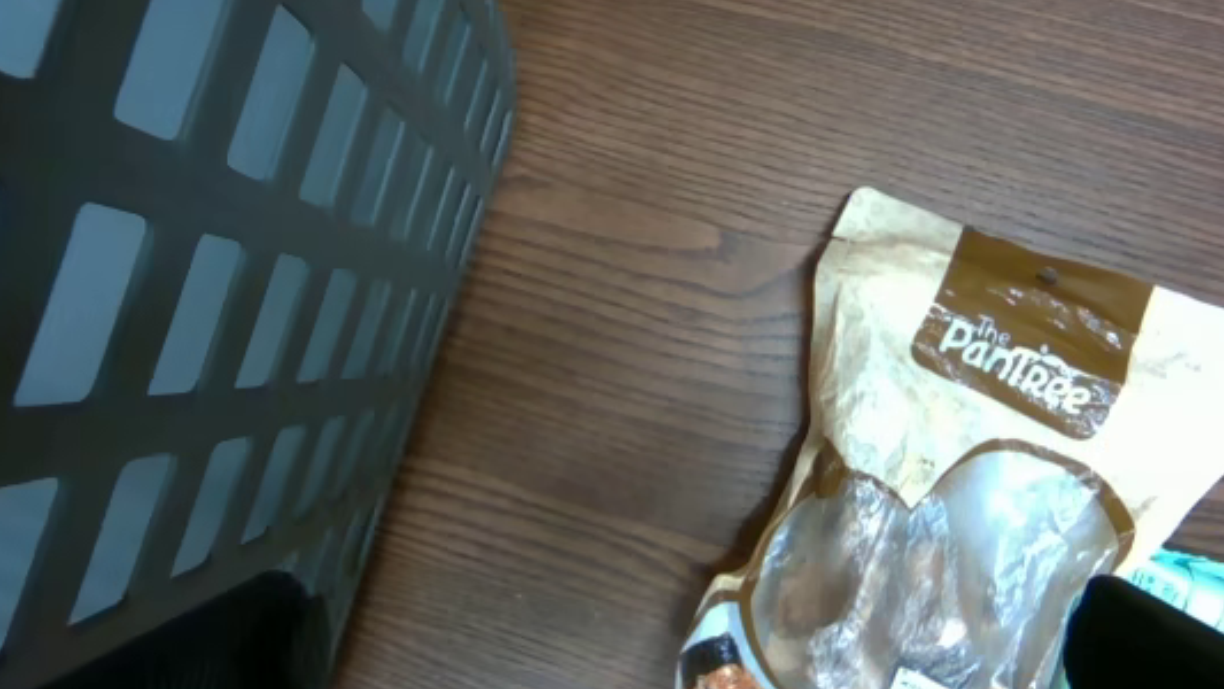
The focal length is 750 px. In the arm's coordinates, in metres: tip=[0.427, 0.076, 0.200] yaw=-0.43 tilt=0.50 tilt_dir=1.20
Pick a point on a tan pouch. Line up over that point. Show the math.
Tan pouch: at (1039, 389)
Going straight down, the gripper lands at: (687, 463)
Gap right in the image ≈ 0.131 m
Gap up in the image ≈ 0.031 m
Image right, in the arm's axes = (cos(yaw), sin(yaw)) = (cos(-0.43), sin(-0.43)) = (0.909, -0.417)
Image up, in the arm's axes = (-sin(yaw), cos(yaw)) = (0.417, 0.909)
Move = gap right × image right + gap up × image up = 0.131 × (0.909, -0.417) + 0.031 × (0.417, 0.909) = (0.132, -0.026) m
Goal = tip + move = (0.427, 0.076) + (0.132, -0.026) = (0.559, 0.050) m
Distance to move = √(0.132² + (-0.026)²) = 0.135 m
Lined up already (within 0.02 m)? 0.135 ≥ 0.02, so no
